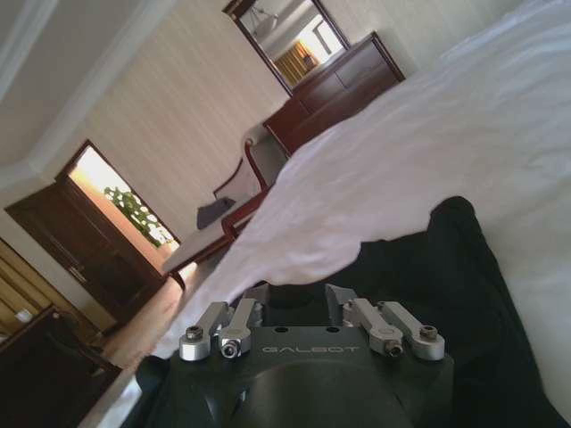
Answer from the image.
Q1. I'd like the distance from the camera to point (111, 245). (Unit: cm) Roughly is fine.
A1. 441 centimeters

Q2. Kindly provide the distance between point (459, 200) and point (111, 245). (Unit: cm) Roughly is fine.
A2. 471 centimeters

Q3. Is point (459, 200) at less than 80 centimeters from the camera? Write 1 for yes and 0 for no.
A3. 1

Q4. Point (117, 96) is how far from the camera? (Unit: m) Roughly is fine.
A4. 3.69 meters

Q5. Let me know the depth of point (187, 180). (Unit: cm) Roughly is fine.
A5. 393 centimeters

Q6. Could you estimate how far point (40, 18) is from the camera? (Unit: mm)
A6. 2515 millimeters

